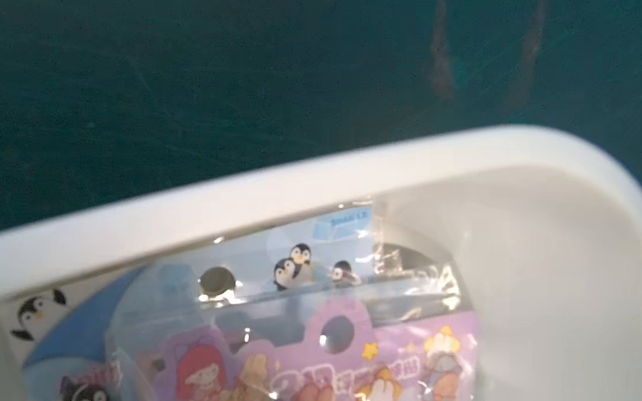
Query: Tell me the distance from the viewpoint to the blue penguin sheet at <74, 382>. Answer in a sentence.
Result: The estimated depth of the blue penguin sheet at <74, 382> from the camera is 8 centimetres.
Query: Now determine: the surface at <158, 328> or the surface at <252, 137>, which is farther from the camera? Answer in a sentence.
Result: Comparing the surface at <252, 137> and the surface at <158, 328>, the more distant object is the surface at <252, 137>.
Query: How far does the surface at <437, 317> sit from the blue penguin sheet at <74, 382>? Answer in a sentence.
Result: The actual distance between the blue penguin sheet at <74, 382> and the surface at <437, 317> is close to 10 centimetres.
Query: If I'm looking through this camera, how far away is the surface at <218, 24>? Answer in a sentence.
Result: The range from the camera to the surface at <218, 24> is 12 centimetres.
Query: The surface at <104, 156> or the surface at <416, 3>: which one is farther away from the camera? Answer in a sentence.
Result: Between the surface at <104, 156> and the surface at <416, 3>, the one lying at greater depth is the surface at <416, 3>.
